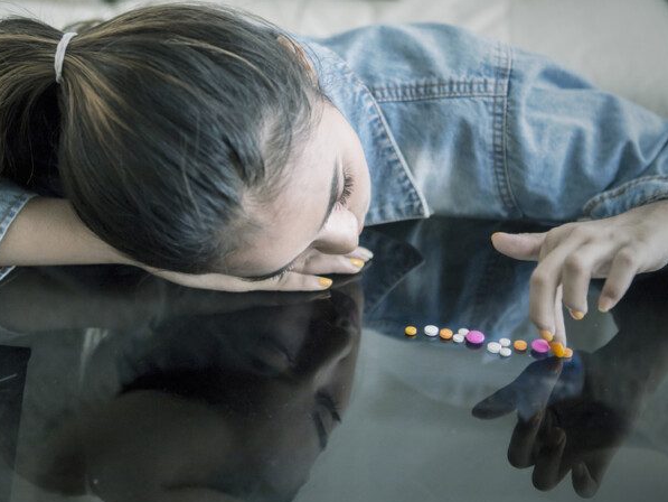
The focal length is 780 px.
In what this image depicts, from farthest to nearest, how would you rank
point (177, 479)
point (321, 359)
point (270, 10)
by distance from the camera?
point (270, 10) > point (321, 359) > point (177, 479)

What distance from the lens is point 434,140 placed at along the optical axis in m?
0.86

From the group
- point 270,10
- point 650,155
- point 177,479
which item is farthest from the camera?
point 270,10

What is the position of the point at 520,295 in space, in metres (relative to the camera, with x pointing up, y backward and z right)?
(-0.04, -0.72, 0.17)

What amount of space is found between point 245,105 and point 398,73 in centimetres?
34

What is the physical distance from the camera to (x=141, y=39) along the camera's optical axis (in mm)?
567

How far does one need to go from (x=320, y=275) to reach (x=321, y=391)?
6.0 inches

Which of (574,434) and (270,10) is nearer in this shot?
(574,434)

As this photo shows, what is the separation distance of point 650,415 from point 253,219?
33cm

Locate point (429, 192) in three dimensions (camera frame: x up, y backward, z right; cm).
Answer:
(6, -87, 10)

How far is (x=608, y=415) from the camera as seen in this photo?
0.59 metres

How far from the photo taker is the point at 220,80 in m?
0.55

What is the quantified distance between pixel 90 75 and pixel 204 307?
23cm

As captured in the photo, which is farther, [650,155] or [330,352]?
[650,155]

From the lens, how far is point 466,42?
861 millimetres

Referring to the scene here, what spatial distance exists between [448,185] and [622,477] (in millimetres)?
399

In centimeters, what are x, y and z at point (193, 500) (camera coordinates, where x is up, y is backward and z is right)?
(-17, -52, -10)

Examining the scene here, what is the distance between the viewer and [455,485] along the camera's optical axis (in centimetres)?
54

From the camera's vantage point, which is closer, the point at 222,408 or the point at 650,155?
the point at 222,408

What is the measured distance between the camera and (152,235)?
56 centimetres

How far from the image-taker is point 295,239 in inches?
23.6

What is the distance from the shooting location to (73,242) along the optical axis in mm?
723

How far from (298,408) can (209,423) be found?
0.22 feet
